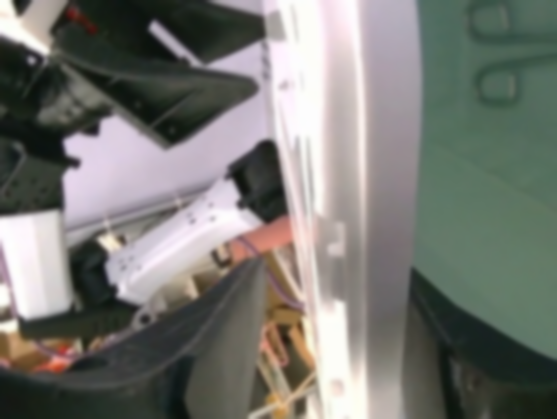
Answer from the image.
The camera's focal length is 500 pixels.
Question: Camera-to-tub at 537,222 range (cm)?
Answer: 28.8

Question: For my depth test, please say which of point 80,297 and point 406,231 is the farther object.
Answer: point 80,297

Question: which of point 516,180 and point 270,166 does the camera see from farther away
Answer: point 270,166

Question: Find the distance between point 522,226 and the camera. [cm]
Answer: 28.8

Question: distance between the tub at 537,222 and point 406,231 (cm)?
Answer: 23.3

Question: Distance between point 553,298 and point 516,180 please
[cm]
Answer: 12.0

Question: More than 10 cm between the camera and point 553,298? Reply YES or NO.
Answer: YES

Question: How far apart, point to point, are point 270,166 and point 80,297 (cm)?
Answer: 27.4

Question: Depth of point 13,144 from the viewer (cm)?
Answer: 42.7

